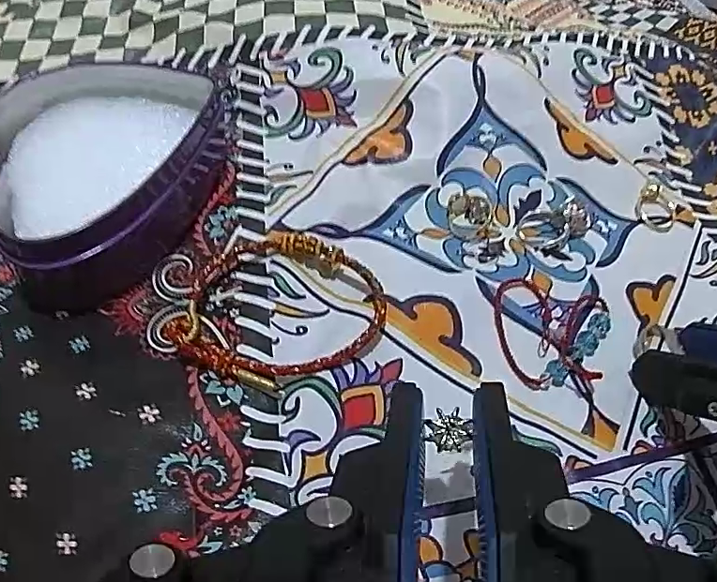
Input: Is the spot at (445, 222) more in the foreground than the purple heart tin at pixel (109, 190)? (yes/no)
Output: no
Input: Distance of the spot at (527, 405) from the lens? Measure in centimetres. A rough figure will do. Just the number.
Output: 17
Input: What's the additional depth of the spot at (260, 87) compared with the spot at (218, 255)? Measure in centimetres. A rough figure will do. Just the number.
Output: 4
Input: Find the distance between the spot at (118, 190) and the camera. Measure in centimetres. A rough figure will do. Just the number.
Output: 18
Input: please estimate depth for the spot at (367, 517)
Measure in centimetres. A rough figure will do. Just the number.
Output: 8
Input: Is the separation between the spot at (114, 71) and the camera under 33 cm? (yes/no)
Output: yes
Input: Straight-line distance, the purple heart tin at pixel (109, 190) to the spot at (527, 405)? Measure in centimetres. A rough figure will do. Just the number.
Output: 15
